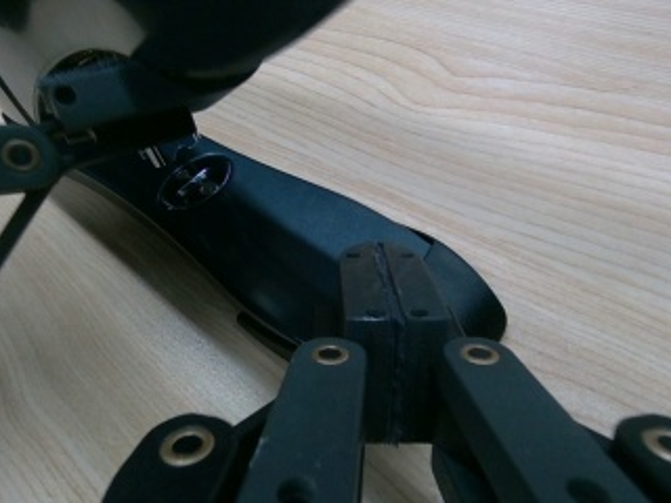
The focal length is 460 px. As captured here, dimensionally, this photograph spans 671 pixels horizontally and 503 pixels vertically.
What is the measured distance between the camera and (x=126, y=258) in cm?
16.4

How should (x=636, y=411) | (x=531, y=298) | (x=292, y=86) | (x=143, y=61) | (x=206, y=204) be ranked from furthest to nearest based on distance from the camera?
(x=292, y=86) > (x=206, y=204) > (x=531, y=298) > (x=636, y=411) > (x=143, y=61)

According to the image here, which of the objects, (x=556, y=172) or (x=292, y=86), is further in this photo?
(x=292, y=86)

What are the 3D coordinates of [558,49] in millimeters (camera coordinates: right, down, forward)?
(97, -88, 196)

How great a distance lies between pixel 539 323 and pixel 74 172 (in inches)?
7.04

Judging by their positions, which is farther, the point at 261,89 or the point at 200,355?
the point at 261,89

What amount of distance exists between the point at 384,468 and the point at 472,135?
122mm

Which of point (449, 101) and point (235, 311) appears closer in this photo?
point (235, 311)

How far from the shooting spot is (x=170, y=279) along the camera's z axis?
0.154 meters

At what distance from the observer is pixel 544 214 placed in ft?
0.468

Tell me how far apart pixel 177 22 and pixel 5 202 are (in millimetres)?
174

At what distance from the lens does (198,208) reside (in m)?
0.151

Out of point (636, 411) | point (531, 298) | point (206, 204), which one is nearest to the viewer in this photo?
point (636, 411)

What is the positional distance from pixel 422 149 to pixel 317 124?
1.90 inches

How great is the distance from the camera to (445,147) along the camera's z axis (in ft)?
0.557

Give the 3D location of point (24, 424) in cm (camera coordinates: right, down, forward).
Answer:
(-8.9, 5.0, 13.0)

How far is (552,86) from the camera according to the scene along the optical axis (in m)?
0.181

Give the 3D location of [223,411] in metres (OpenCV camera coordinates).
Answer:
(-0.030, 0.043, 0.121)

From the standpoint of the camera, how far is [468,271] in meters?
0.116

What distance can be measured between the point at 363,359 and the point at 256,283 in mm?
68

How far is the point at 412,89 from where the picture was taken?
0.644 ft

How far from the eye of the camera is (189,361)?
13.3 cm
